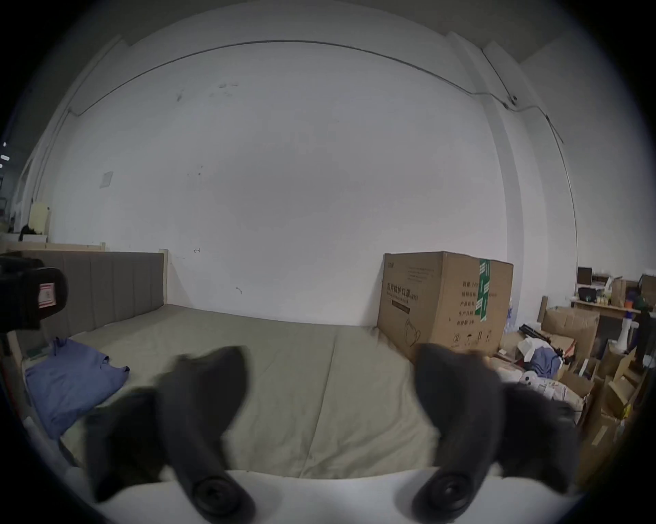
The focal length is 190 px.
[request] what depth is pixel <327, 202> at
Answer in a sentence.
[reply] The range from the camera to pixel <327, 202> is 1.22 metres.
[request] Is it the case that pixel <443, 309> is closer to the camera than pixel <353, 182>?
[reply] Yes
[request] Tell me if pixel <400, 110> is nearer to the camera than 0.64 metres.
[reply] No
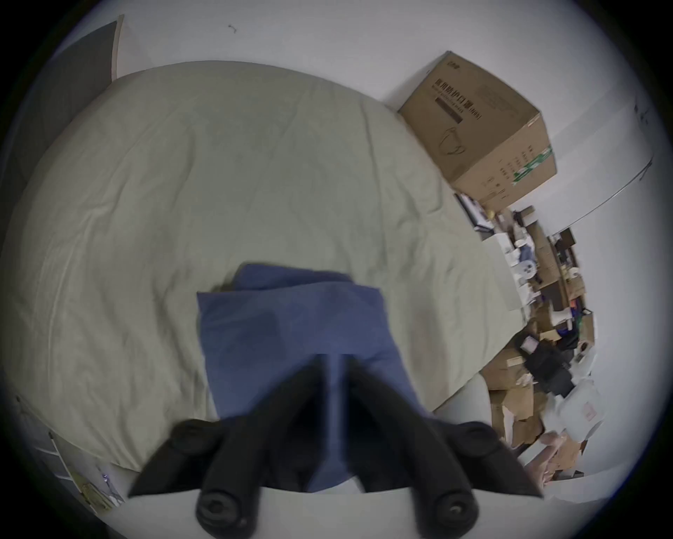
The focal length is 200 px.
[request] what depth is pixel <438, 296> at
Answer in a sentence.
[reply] The range from the camera to pixel <438, 296> is 0.36 metres.
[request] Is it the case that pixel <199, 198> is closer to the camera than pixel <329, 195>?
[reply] Yes
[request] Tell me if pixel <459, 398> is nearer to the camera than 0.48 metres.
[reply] Yes
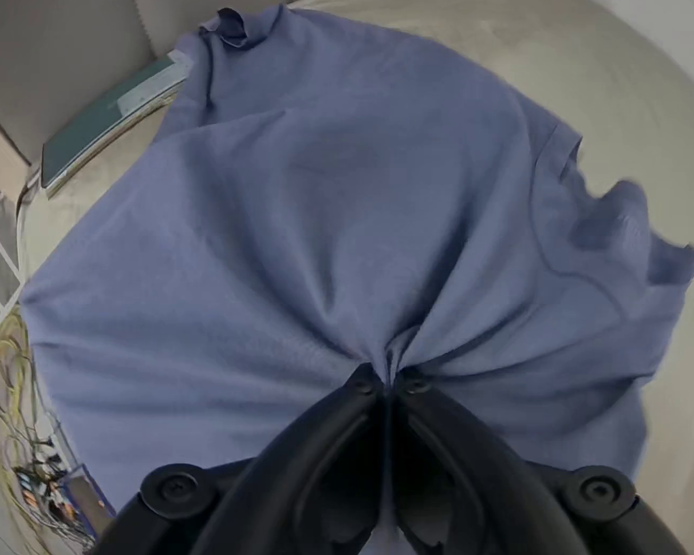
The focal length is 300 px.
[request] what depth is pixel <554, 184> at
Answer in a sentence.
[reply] The range from the camera to pixel <554, 184> is 0.15 metres.
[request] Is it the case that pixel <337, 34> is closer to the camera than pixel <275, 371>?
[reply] No
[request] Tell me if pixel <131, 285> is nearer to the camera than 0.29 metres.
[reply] Yes
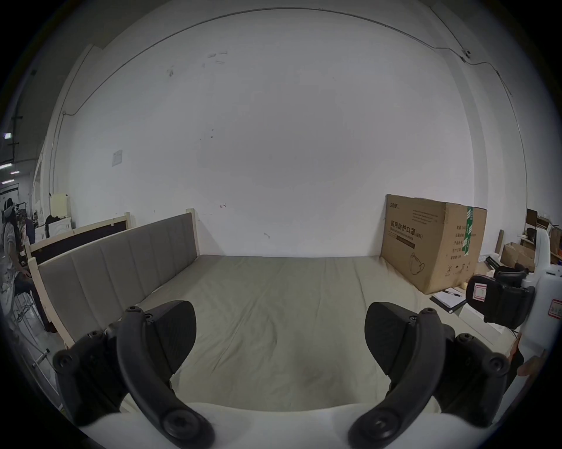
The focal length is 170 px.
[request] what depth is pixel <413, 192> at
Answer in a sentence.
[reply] The range from the camera to pixel <413, 192> is 1.08 metres.
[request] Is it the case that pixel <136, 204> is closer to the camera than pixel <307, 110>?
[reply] No
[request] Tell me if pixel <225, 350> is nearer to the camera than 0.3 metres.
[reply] No
